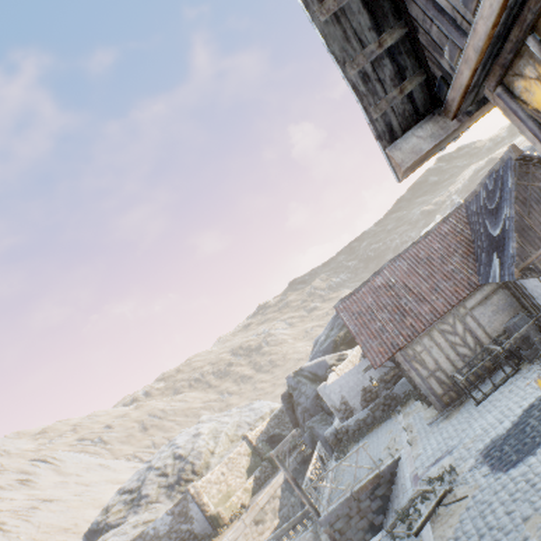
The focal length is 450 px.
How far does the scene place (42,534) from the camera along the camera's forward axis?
59329mm

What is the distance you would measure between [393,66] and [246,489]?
32023 millimetres

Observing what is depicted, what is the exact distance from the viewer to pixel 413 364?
56.7 ft

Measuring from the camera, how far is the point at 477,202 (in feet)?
56.2

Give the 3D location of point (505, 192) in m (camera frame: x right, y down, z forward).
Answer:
(7.54, -2.51, 13.19)

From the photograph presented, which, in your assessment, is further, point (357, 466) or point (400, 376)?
point (400, 376)

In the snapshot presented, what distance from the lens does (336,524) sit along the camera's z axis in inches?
676

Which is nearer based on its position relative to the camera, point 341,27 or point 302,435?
point 341,27

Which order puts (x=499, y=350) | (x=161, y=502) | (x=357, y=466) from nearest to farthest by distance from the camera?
1. (x=499, y=350)
2. (x=357, y=466)
3. (x=161, y=502)

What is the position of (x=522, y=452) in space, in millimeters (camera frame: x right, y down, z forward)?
(6178, 4425, 10366)

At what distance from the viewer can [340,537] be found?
673 inches

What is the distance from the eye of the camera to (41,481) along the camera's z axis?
3363 inches

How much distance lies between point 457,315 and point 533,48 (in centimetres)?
1589

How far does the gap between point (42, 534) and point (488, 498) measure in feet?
209

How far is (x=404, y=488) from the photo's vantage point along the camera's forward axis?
1424 centimetres

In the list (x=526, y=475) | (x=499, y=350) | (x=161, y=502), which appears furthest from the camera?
(x=161, y=502)

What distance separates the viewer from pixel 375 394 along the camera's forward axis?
2380cm

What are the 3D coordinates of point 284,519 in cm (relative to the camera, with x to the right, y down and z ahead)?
(114, 1504, 2833)

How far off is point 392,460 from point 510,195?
35.0 feet

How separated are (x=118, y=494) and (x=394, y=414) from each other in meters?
29.1

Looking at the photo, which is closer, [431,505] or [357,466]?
[431,505]

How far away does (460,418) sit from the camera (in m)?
15.2

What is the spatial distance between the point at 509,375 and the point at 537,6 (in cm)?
1521
